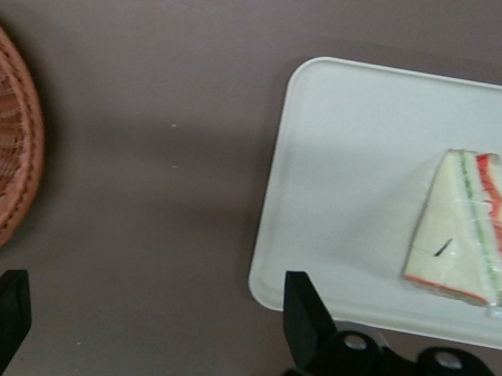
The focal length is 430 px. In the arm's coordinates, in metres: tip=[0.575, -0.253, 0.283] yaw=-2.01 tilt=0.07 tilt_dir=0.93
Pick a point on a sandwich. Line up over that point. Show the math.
Sandwich: at (463, 231)
Spot straight below the gripper: (198, 147)
Gap right in the picture ≈ 0.233 m
Gap up in the picture ≈ -0.063 m
Picture right, in the arm's axes = (cos(yaw), sin(yaw)) = (cos(-2.01), sin(-2.01)) = (-0.425, -0.905)
Picture up, in the arm's axes = (-sin(yaw), cos(yaw)) = (0.905, -0.425)
Move = gap right · picture right + gap up · picture up = 0.233 · (-0.425, -0.905) + (-0.063) · (0.905, -0.425) = (-0.156, -0.184) m
Goal = tip + move = (0.575, -0.253) + (-0.156, -0.184) = (0.419, -0.437) m
Distance to move = √((-0.156)² + (-0.184)²) = 0.241 m
Lined up before moving (within 0.02 m)? 0.241 ≥ 0.02, so no
